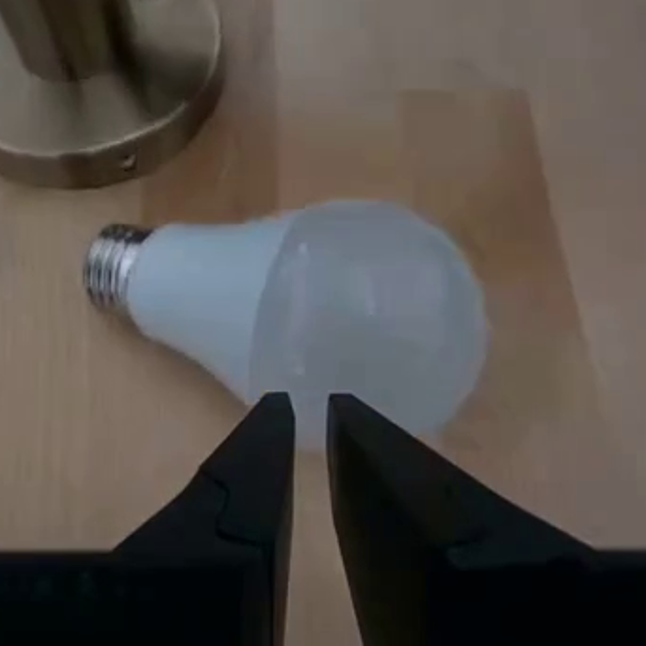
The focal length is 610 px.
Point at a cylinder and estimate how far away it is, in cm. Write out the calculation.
Position in the image: (63, 4)
Edge pixels: (4, 24), (132, 24)
Span in pixels = 132 − 4 = 128 px
Physical span ≈ 4.0 cm
Distance = focal length × physical span / span in pixels = 610 × 4.0 / 128 = 19.1 cm
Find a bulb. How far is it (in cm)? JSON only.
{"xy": [317, 300], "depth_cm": 12.7}
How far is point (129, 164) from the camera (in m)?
0.199
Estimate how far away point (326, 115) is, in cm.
21.3
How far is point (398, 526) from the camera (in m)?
0.067
